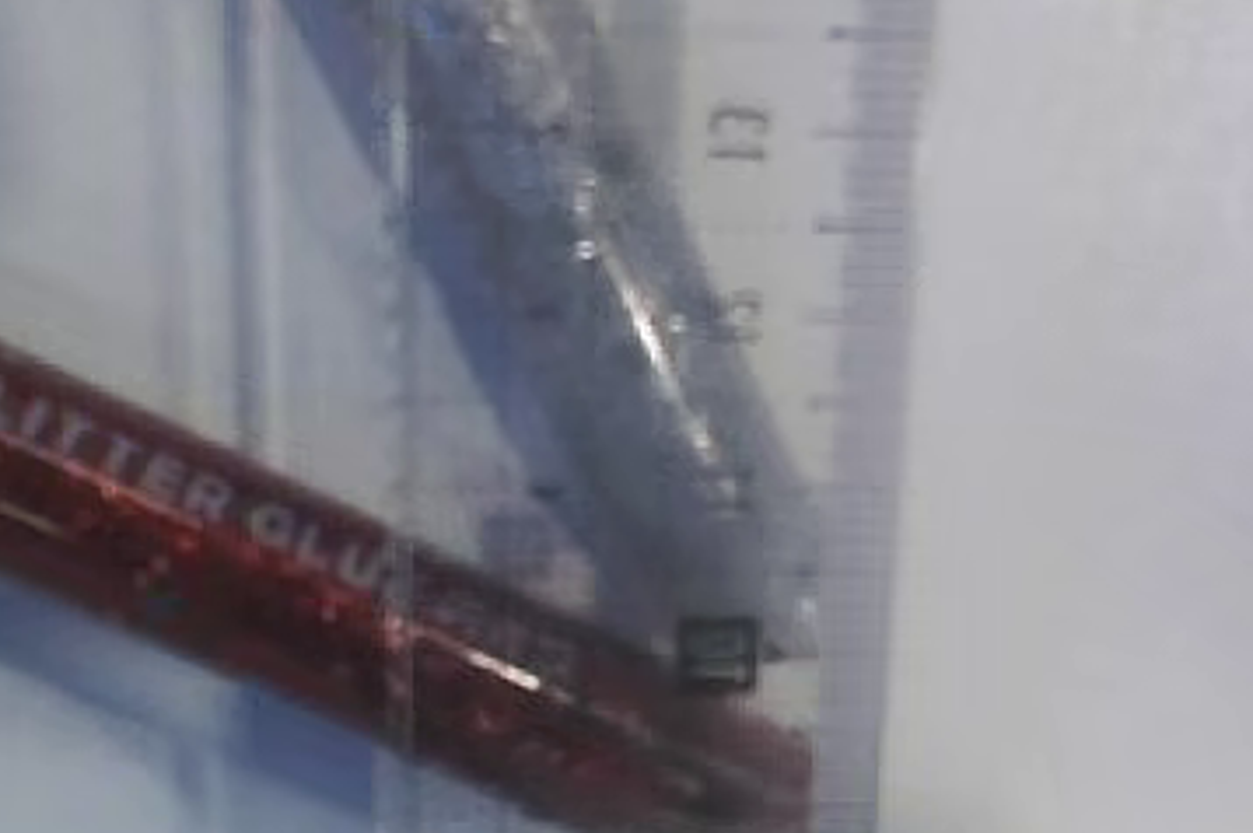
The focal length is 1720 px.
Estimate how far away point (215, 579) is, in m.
0.112
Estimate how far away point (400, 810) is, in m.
0.117
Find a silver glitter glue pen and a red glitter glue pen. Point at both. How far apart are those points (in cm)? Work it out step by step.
Silver glitter glue pen: at (530, 148), depth ≈ 10.3 cm
Red glitter glue pen: at (141, 516), depth ≈ 11.0 cm
Offset across the image ≈ 3.3 cm
Depth offset = 11.0 − 10.3 = 0.7 cm
Distance = √(offset across the image² + depth offset²) = √(3.3² + 0.7²) = 3.4 cm
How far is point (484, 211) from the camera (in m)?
0.105
